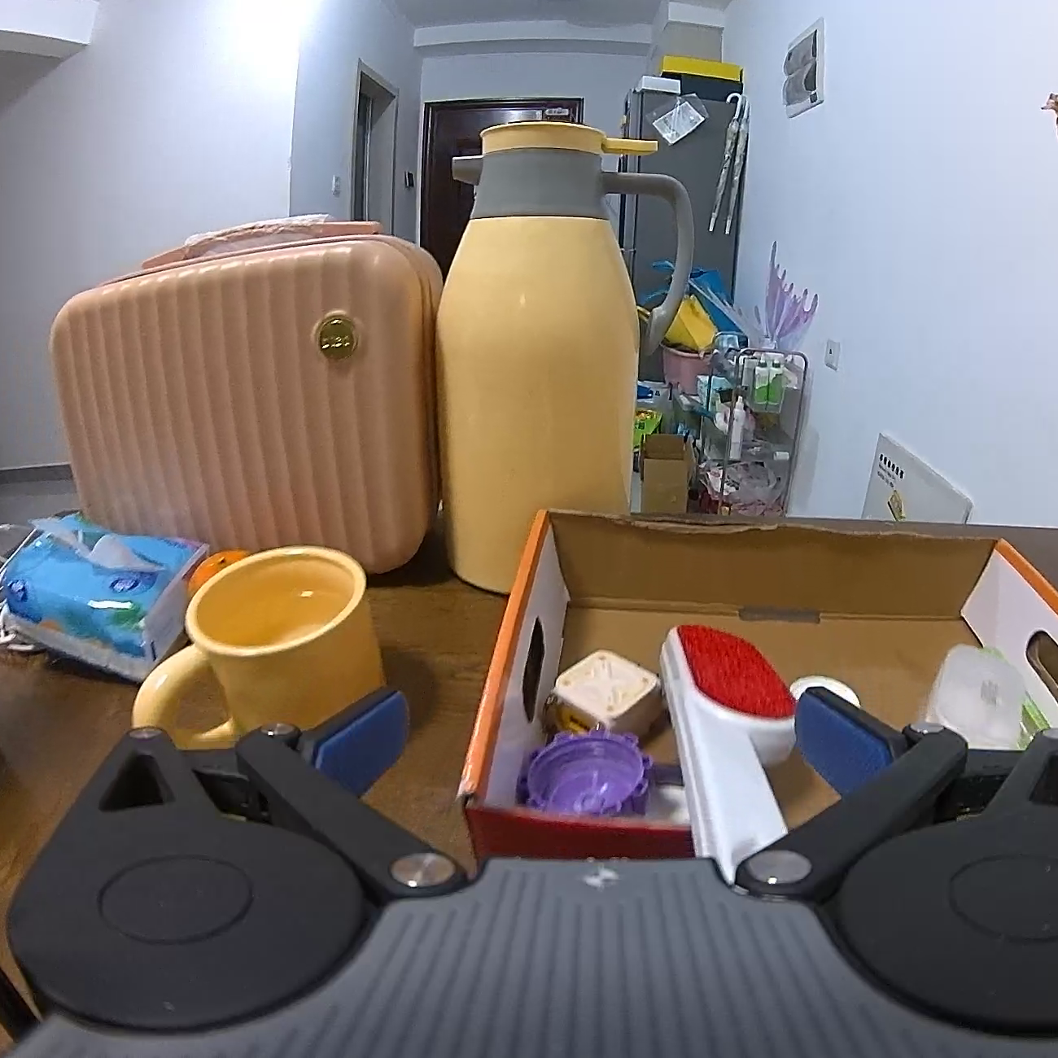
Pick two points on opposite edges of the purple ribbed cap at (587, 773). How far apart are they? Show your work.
Real size ~ 5.1 cm
Endpoints: (527, 768), (654, 779)
Apparent size = sqrt((654 - 527)**2 + (779 - 768)**2) = 127 px
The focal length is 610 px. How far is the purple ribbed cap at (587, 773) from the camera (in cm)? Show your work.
Distance = focal length * real size / apparent size = 610 * 5.1 / 127 = 24.5 cm
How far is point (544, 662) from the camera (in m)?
0.32
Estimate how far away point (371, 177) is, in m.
3.19
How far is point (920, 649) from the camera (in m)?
0.38
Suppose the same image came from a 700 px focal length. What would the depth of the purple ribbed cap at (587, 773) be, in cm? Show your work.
Distance = focal length * real size / apparent size = 700 * 5.1 / 127 = 28.1 cm
